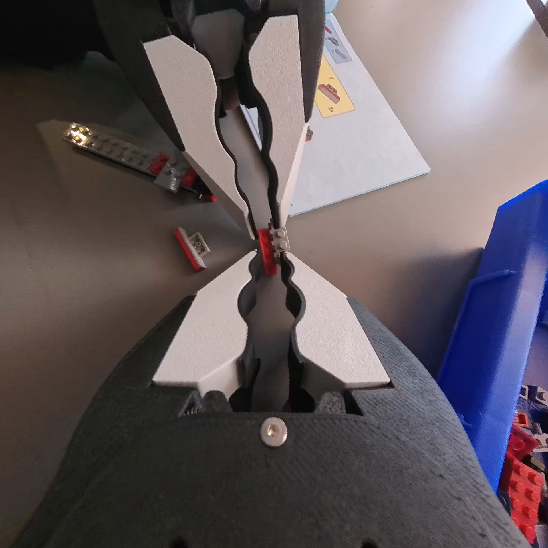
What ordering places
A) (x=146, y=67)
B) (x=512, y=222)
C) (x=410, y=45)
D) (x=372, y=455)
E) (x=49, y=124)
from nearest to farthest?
(x=372, y=455)
(x=146, y=67)
(x=512, y=222)
(x=49, y=124)
(x=410, y=45)

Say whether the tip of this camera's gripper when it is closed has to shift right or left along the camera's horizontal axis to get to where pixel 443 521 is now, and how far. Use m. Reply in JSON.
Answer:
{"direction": "right", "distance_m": 0.031}

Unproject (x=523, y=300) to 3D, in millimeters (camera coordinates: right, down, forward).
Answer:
(118, 12, 109)

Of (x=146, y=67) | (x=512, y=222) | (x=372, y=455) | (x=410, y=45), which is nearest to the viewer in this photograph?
(x=372, y=455)

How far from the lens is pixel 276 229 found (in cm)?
15.0

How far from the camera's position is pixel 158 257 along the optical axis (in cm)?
15.5

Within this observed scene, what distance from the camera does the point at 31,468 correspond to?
0.120 metres

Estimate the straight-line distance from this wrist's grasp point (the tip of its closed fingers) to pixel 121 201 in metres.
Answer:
0.114

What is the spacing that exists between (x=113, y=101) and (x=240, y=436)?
0.254 meters

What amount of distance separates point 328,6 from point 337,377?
32.8 cm

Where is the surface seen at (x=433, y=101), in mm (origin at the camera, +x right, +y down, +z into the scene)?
(146, -158, 211)

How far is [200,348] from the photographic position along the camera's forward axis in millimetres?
73

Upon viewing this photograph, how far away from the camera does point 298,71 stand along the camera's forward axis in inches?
4.34

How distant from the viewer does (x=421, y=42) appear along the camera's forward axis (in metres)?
0.231

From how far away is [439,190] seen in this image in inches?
7.31

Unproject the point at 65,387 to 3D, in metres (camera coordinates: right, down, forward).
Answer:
(-0.119, 0.065, 0.131)

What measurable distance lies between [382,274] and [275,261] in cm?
7.7

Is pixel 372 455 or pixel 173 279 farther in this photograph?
pixel 173 279

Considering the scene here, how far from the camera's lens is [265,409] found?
13.5 centimetres

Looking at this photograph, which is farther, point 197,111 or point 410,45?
point 410,45

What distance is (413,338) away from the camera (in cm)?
15.3

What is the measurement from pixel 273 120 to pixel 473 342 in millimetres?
150

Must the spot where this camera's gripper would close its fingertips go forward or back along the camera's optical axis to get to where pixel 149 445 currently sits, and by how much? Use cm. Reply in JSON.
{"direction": "back", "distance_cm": 10.5}

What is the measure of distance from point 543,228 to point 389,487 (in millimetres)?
156

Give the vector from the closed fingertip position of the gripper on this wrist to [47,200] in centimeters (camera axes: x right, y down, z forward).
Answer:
(-15.7, -3.7, 0.7)

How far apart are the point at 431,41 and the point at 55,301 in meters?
0.398

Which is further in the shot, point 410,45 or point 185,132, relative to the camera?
point 410,45
